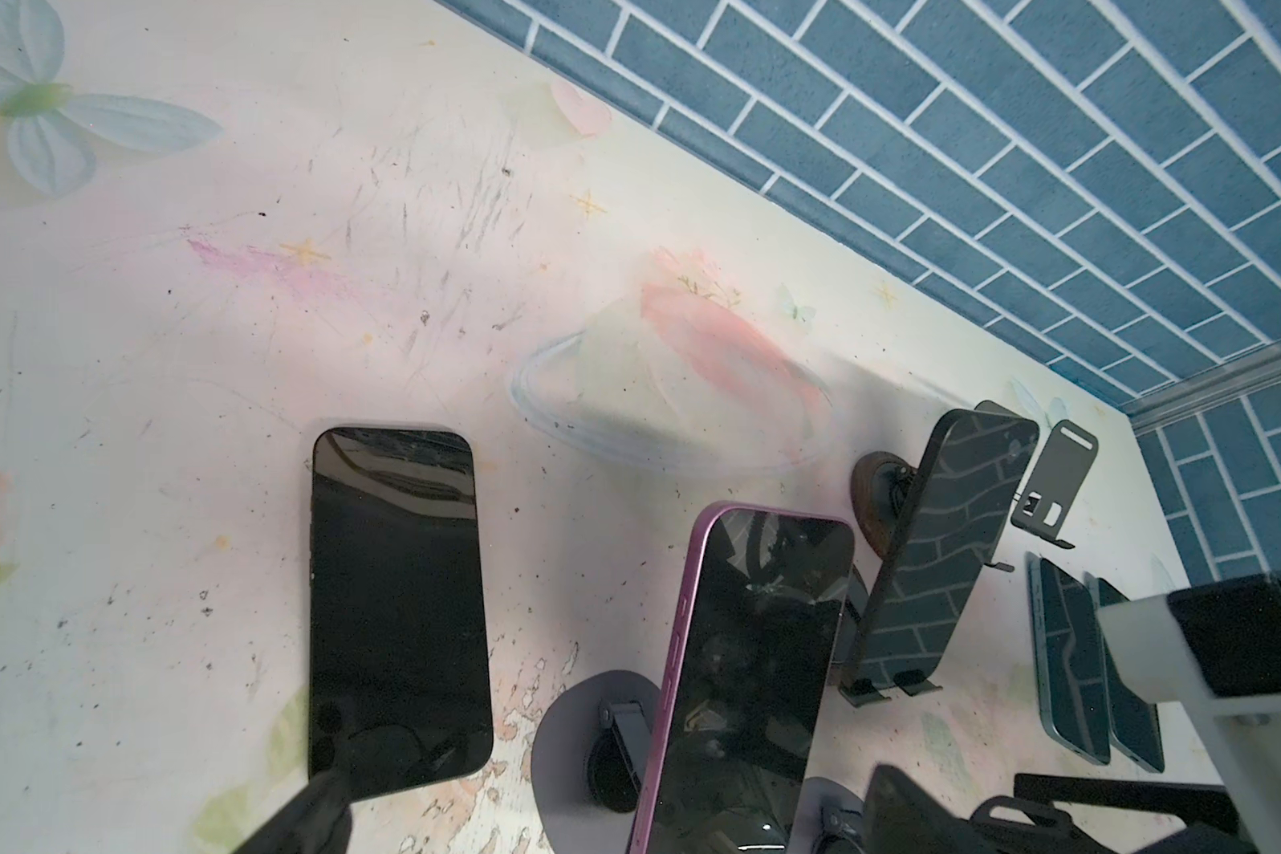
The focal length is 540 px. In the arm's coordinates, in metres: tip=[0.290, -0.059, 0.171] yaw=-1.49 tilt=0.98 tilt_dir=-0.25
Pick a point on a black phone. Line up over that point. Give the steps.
Black phone: pixel (401, 717)
Where the gripper would land: (423, 773)
Error right in the image ≈ -0.012 m
Error up in the image ≈ 0.019 m
Image right, in the arm's axes = (cos(yaw), sin(yaw)) = (cos(-1.49), sin(-1.49)) = (0.081, -0.997)
Image up, in the arm's axes = (-sin(yaw), cos(yaw)) = (0.997, 0.081)
Move = error right · image right + error up · image up = -0.012 · (0.081, -0.997) + 0.019 · (0.997, 0.081) = (0.018, 0.014) m
Target = tip + move = (0.290, -0.059) + (0.018, 0.014) = (0.308, -0.045) m
Distance to move = √(0.018² + 0.014²) = 0.023 m
Lined up before the move (within 0.02 m)? 0.023 ≥ 0.02, so no
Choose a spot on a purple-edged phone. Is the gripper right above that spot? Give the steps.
Purple-edged phone: pixel (765, 573)
Where the gripper would land: (423, 773)
Error right in the image ≈ 0.083 m
Error up in the image ≈ 0.056 m
Image right, in the arm's axes = (cos(yaw), sin(yaw)) = (cos(-1.49), sin(-1.49)) = (0.081, -0.997)
Image up, in the arm's axes = (-sin(yaw), cos(yaw)) = (0.997, 0.081)
Move = error right · image right + error up · image up = 0.083 · (0.081, -0.997) + 0.056 · (0.997, 0.081) = (0.063, -0.078) m
Target = tip + move = (0.290, -0.059) + (0.063, -0.078) = (0.353, -0.137) m
Distance to move = √(0.063² + (-0.078)²) = 0.100 m
Lined up (within 0.02 m)? 0.100 ≥ 0.02, so no
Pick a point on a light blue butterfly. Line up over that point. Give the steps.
Light blue butterfly: pixel (0, 79)
Where the gripper would land: (423, 773)
Error right in the image ≈ -0.226 m
Error up in the image ≈ 0.273 m
Image right, in the arm's axes = (cos(yaw), sin(yaw)) = (cos(-1.49), sin(-1.49)) = (0.081, -0.997)
Image up, in the arm's axes = (-sin(yaw), cos(yaw)) = (0.997, 0.081)
Move = error right · image right + error up · image up = -0.226 · (0.081, -0.997) + 0.273 · (0.997, 0.081) = (0.254, 0.247) m
Target = tip + move = (0.290, -0.059) + (0.254, 0.247) = (0.544, 0.188) m
Distance to move = √(0.254² + 0.247²) = 0.354 m
Lined up before the move (within 0.02 m)? 0.354 ≥ 0.02, so no
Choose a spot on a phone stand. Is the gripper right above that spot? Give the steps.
Phone stand: pixel (594, 734)
Where the gripper would land: (423, 773)
Error right in the image ≈ 0.079 m
Error up in the image ≈ 0.014 m
Image right, in the arm's axes = (cos(yaw), sin(yaw)) = (cos(-1.49), sin(-1.49)) = (0.081, -0.997)
Image up, in the arm's axes = (-sin(yaw), cos(yaw)) = (0.997, 0.081)
Move = error right · image right + error up · image up = 0.079 · (0.081, -0.997) + 0.014 · (0.997, 0.081) = (0.020, -0.078) m
Target = tip + move = (0.290, -0.059) + (0.020, -0.078) = (0.310, -0.137) m
Distance to move = √(0.020² + (-0.078)²) = 0.081 m
Lined up (within 0.02 m)? 0.081 ≥ 0.02, so no
